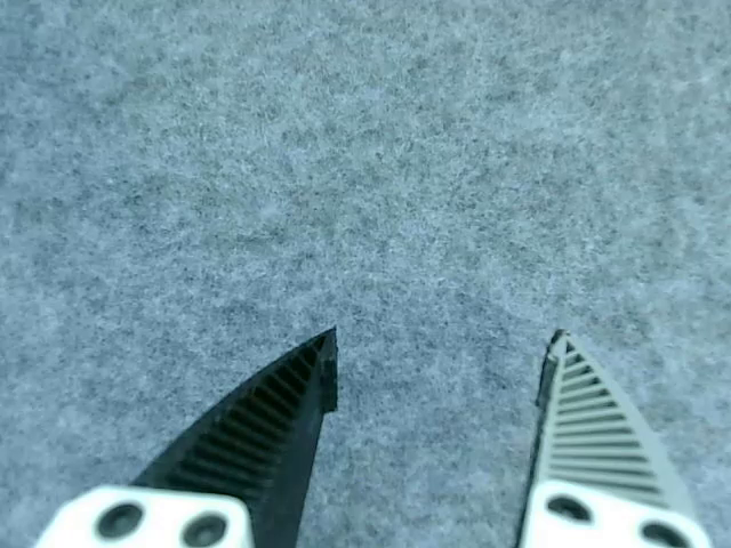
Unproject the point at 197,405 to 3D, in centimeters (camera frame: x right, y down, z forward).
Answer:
(-4.4, 3.4, 13.4)

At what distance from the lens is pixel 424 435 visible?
0.133m

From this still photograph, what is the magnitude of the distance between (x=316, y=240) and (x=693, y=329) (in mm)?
100

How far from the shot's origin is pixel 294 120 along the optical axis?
0.138 metres

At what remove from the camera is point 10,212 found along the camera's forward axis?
13.7cm

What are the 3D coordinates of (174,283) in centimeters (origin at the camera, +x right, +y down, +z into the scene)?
(-5.0, 0.2, 13.6)

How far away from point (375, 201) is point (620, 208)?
2.52 inches

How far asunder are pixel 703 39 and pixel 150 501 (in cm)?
16.6

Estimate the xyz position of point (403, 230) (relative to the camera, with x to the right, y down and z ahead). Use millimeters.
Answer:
(10, -12, 135)

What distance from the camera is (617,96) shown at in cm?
13.6

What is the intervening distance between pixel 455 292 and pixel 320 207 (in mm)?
42

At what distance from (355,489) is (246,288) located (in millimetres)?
59

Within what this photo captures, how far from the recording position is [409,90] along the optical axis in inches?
5.41

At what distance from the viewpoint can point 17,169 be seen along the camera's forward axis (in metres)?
0.138

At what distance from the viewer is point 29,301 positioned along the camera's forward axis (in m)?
0.136

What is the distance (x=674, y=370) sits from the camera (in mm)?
132

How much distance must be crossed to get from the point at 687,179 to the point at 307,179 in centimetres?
9.9

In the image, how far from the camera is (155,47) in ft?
0.458
